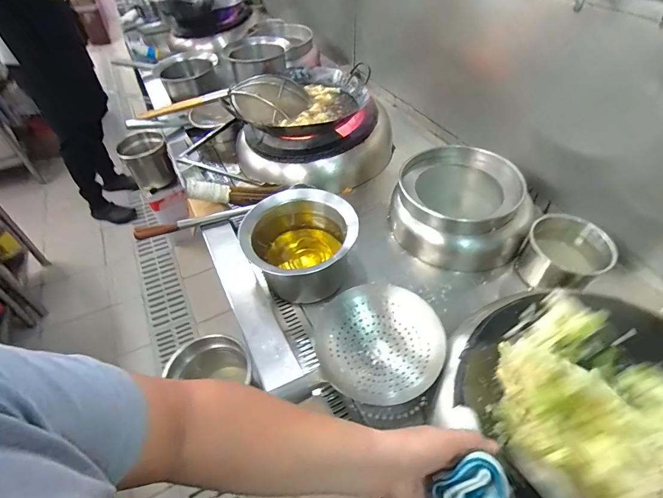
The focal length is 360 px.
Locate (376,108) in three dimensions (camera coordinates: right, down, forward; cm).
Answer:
(14.0, -44.1, 113.1)

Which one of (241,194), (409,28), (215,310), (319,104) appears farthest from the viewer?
(215,310)

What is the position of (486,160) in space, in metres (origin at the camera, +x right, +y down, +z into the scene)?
(0.416, -0.239, 0.969)

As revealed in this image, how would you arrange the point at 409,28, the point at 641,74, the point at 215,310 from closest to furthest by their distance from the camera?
the point at 641,74 → the point at 409,28 → the point at 215,310

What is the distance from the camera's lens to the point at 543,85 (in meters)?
1.121

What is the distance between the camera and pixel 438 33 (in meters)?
1.280

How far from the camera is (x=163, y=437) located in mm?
334

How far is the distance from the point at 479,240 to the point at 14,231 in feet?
6.647

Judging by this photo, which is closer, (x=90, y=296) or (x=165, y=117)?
(x=165, y=117)

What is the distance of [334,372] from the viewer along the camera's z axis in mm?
710

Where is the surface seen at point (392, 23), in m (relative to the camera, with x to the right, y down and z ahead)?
(0.239, -0.879, 1.402)

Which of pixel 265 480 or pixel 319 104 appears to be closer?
pixel 265 480

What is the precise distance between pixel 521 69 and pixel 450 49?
0.297 metres

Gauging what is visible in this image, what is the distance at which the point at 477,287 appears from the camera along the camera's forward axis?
0.915 metres

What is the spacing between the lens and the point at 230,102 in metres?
1.156

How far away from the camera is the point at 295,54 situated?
5.448 feet

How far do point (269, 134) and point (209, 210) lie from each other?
30.4 centimetres

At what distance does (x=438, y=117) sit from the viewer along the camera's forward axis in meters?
1.494

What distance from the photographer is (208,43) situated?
185.4 centimetres

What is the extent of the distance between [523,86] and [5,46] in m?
2.098

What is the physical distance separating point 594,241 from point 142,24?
8.338 feet

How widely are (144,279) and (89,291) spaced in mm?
240
